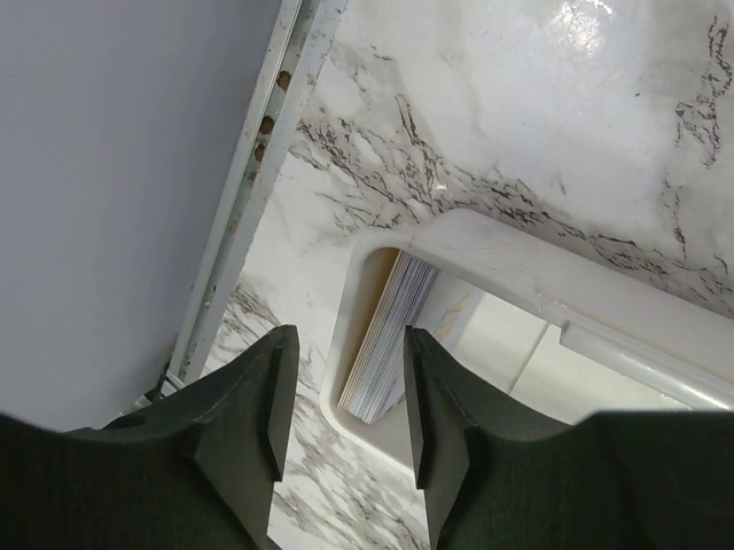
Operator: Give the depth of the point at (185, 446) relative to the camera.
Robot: Around 62 mm.
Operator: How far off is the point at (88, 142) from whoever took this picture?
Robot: Around 199 mm.
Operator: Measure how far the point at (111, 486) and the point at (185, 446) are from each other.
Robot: Around 12 mm.
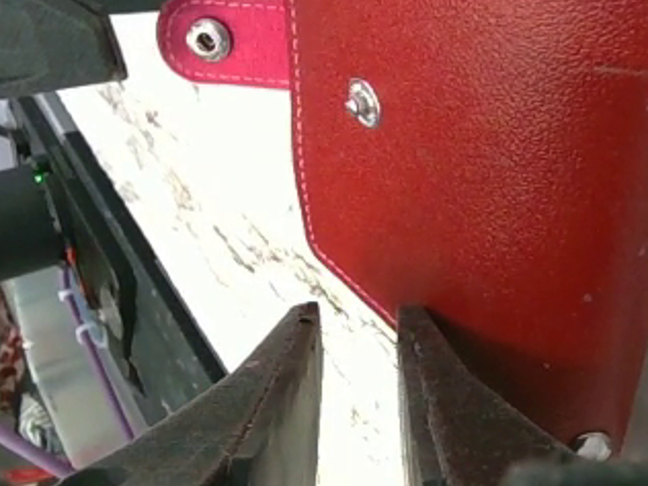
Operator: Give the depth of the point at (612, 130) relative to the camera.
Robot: Around 93 mm.
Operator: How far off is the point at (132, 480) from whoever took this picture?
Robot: Around 75 mm.
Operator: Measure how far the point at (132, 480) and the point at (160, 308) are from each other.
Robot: Around 320 mm.
